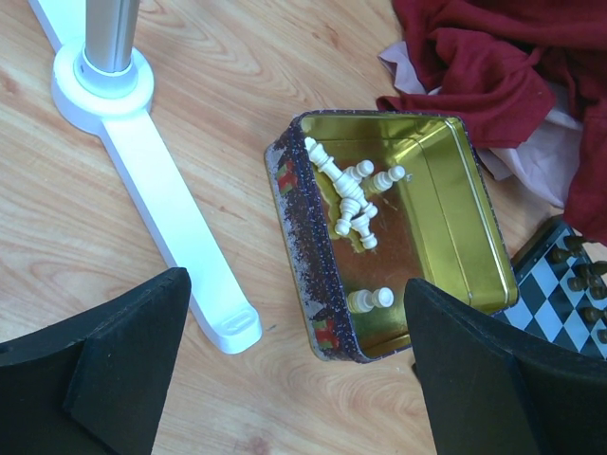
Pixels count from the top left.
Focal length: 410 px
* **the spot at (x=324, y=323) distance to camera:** 271 mm
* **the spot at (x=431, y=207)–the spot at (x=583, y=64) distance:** 182 mm
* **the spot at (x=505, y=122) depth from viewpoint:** 383 mm
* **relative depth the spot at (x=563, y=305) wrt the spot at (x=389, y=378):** 103 mm
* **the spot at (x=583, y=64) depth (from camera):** 364 mm
